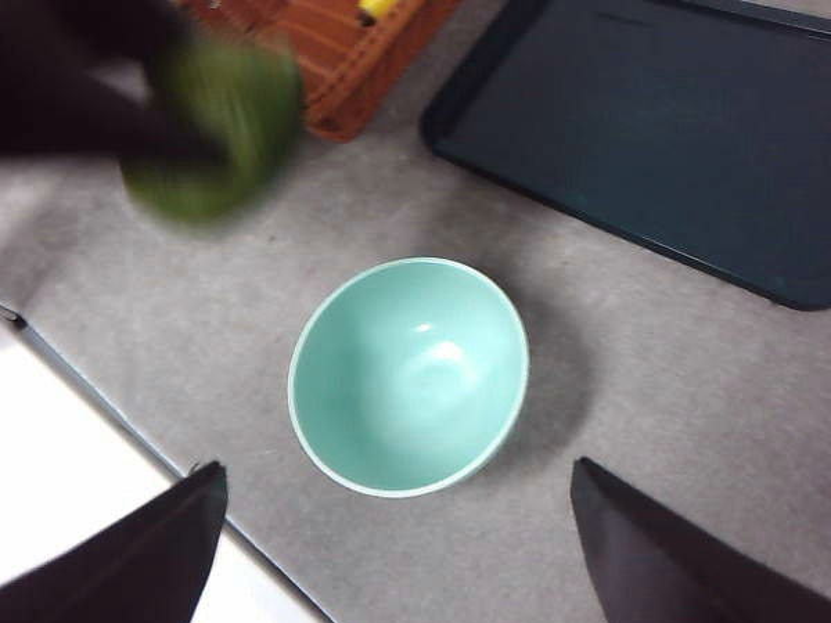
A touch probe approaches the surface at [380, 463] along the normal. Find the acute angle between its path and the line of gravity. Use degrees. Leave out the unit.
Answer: 61
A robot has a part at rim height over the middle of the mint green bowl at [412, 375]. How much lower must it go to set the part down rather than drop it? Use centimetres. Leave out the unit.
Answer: 5.3
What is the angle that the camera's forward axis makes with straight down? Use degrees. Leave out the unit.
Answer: 30
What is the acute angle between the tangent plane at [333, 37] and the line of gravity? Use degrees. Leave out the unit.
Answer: 87
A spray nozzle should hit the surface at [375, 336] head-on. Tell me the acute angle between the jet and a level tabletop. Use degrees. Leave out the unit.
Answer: 32
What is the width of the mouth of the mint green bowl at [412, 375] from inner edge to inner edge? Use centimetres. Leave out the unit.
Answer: 11.3
